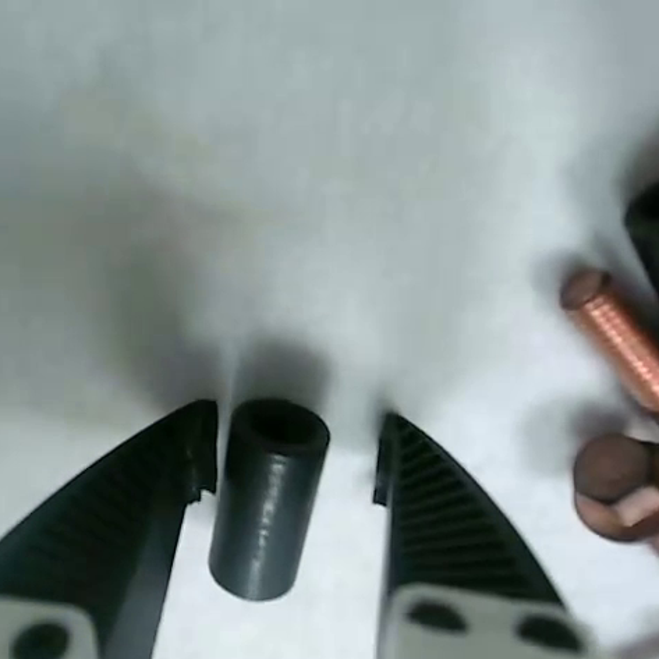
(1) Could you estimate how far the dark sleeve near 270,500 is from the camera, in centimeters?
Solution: around 12.2 centimeters
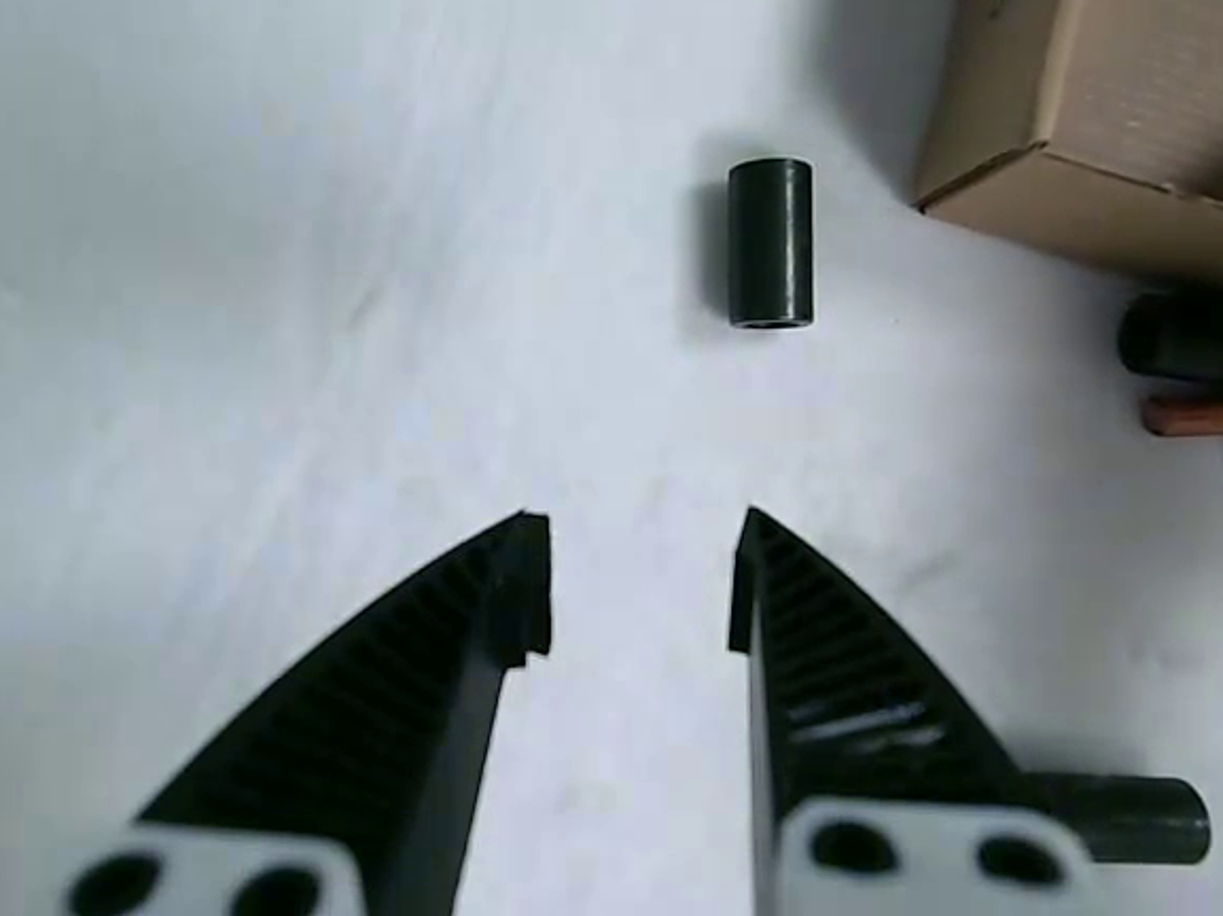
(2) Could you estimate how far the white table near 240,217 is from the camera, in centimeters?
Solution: around 21.7 centimeters
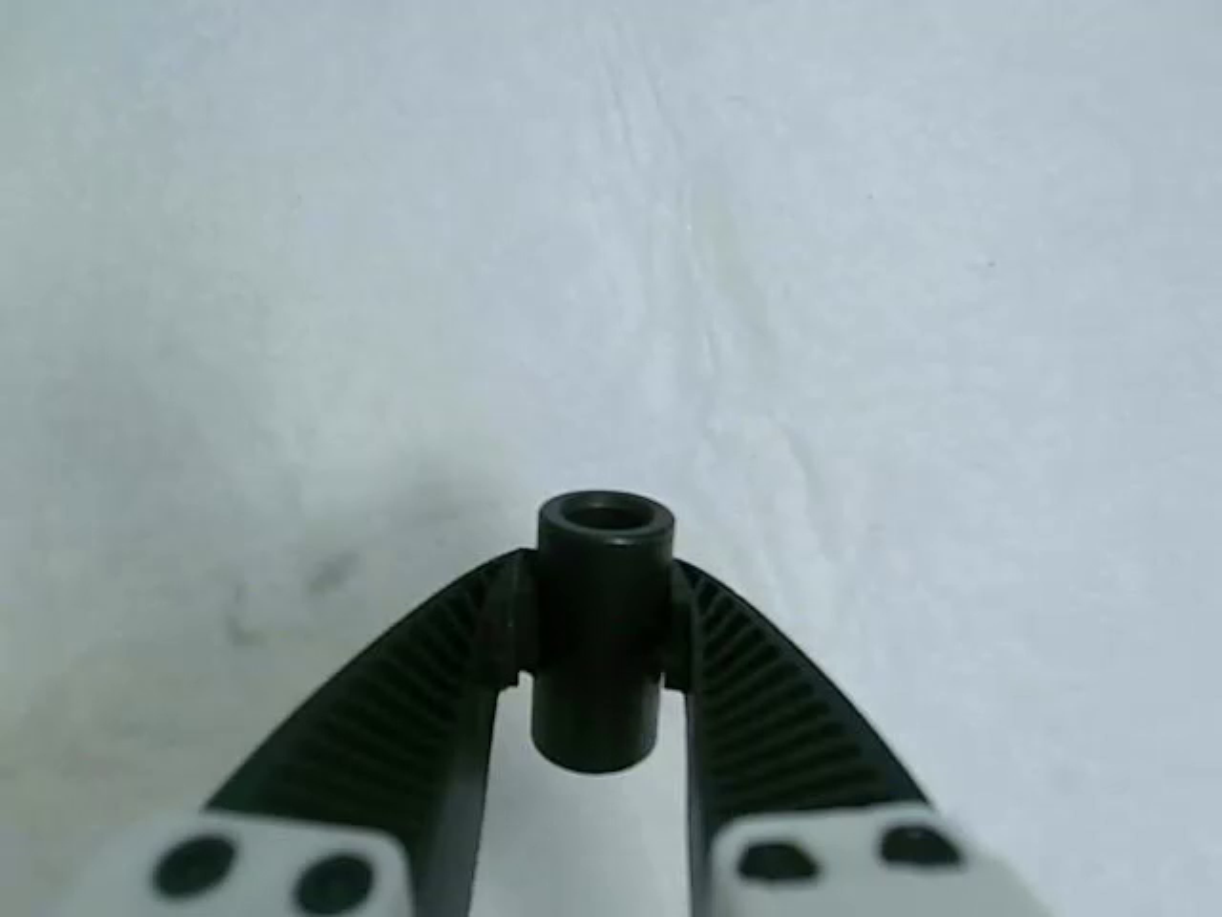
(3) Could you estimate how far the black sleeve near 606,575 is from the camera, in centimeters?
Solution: around 12.3 centimeters
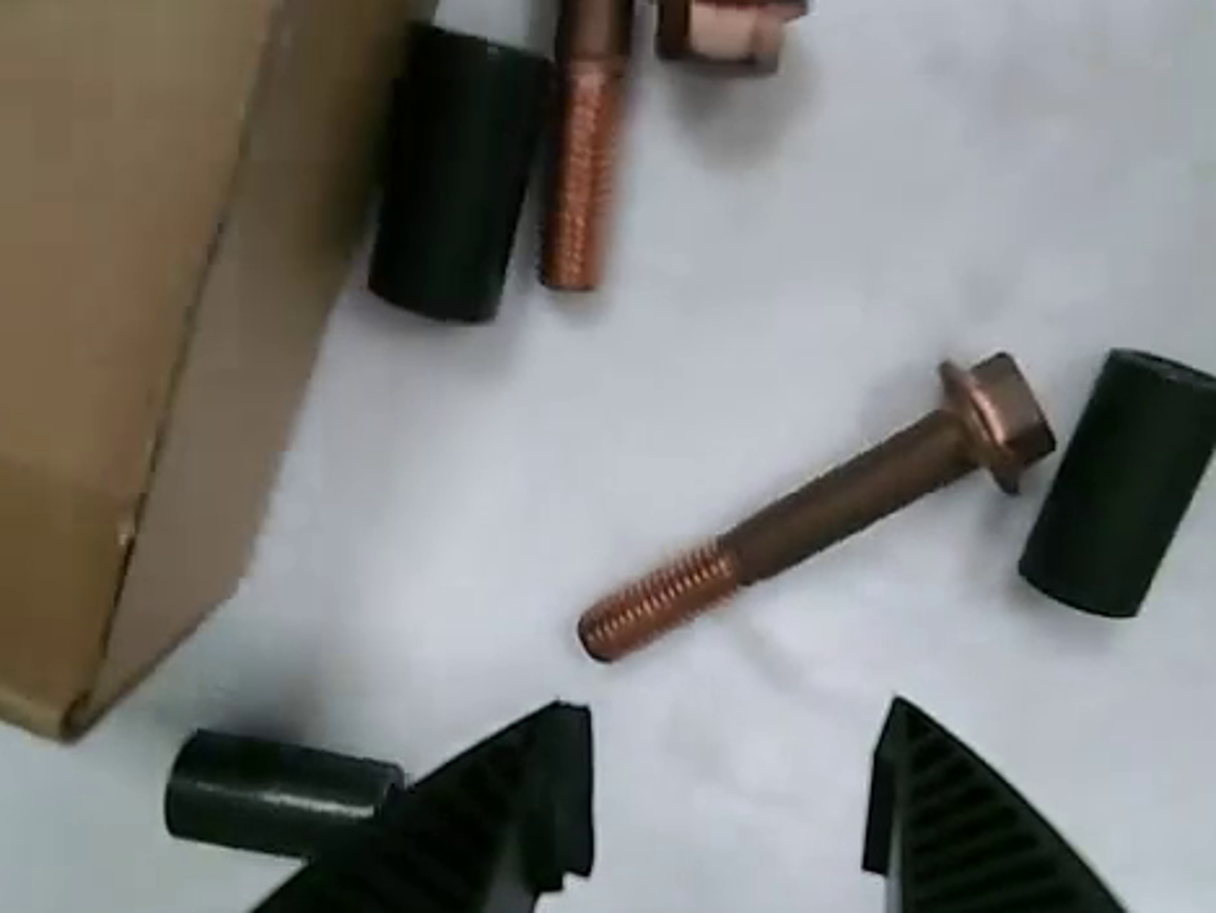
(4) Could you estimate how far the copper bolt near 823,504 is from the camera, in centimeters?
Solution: around 17.7 centimeters
